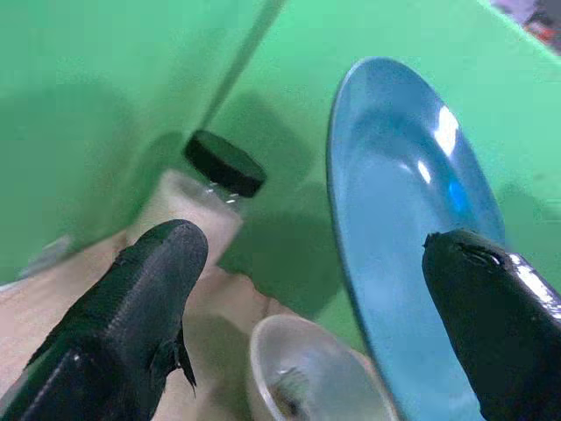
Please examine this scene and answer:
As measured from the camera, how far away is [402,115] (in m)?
0.238

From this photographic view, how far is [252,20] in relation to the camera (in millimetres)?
412

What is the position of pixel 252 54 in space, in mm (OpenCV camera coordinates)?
(-36, -188, 428)

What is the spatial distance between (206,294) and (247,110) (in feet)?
0.759

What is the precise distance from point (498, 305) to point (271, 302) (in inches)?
17.84

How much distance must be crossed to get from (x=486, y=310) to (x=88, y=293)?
8.0cm

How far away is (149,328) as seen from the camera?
0.069 m

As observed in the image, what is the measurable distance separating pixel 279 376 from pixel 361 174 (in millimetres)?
240

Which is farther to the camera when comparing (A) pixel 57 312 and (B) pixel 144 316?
(A) pixel 57 312

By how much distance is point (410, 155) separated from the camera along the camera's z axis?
10.02 inches

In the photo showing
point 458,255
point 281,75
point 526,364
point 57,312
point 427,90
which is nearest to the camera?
point 526,364

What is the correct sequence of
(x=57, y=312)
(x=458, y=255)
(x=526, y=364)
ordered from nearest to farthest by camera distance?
(x=526, y=364), (x=458, y=255), (x=57, y=312)

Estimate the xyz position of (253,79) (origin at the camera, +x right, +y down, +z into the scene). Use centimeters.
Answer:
(-3.5, -16.1, 43.6)

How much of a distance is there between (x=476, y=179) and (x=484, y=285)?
9.24 inches

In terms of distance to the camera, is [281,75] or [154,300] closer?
[154,300]

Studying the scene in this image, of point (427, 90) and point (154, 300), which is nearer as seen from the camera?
point (154, 300)

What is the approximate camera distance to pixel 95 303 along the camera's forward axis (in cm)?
6.3

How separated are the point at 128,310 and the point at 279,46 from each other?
1.375 ft

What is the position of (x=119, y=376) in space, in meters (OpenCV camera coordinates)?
(-0.028, 0.028, 0.060)

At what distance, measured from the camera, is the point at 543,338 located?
0.201ft

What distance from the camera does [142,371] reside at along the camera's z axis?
0.066m

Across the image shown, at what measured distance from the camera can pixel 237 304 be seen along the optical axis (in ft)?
1.483

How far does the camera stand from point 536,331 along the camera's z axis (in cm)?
6.3
